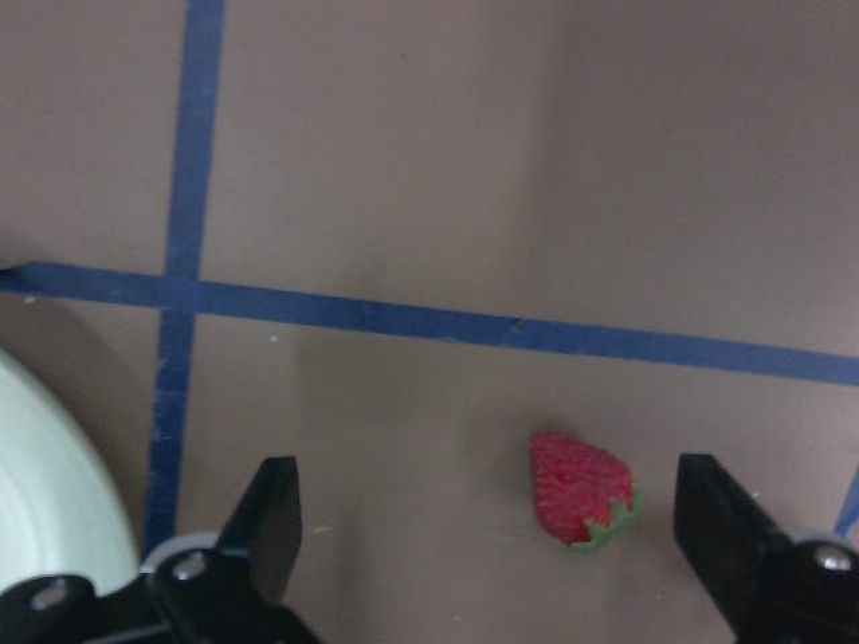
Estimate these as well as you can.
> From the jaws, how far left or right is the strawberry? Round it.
right by 3 cm
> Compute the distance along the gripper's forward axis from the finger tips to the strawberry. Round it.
2 cm
